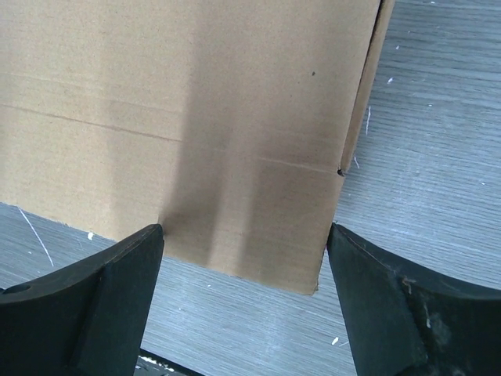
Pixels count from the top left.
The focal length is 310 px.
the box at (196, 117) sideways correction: 2.0 cm to the left
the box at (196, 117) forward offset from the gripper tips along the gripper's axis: 3.2 cm
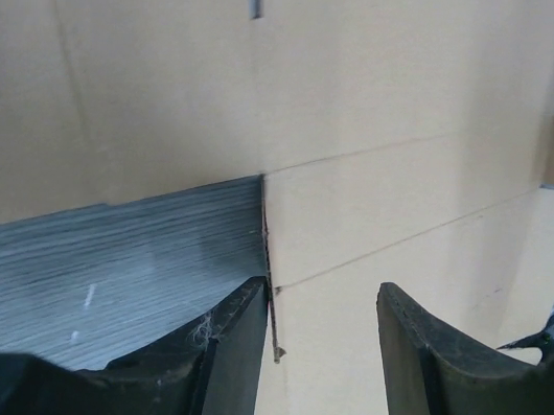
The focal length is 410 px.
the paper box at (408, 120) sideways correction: 4.7 cm to the right
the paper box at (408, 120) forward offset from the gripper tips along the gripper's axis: 10.7 cm
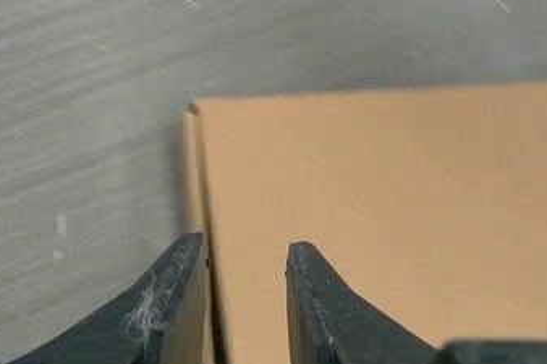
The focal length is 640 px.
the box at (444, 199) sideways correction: 9.9 cm to the right
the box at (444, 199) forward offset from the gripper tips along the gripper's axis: 10.7 cm
